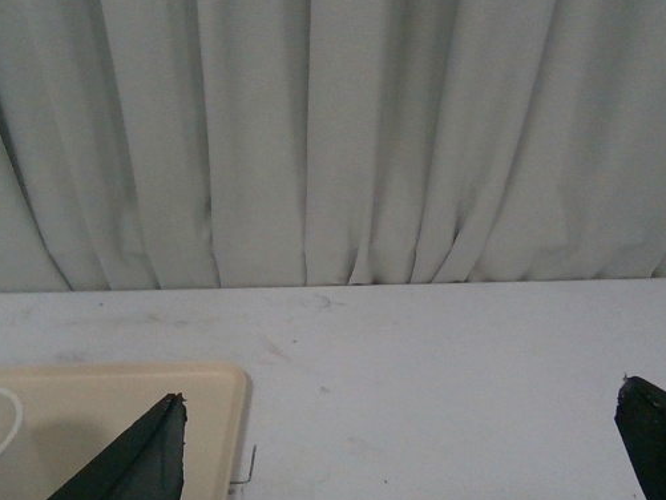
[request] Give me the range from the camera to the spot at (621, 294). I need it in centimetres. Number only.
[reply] 62.4
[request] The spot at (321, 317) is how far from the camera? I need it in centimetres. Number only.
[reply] 58.8
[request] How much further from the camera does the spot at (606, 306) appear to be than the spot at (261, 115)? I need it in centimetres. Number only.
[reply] 8.9
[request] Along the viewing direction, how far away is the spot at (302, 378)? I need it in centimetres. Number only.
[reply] 49.9
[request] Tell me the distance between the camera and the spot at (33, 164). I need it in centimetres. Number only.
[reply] 53.9
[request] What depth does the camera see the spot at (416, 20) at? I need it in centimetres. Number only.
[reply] 49.3
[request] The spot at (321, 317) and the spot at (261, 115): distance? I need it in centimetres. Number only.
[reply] 22.4
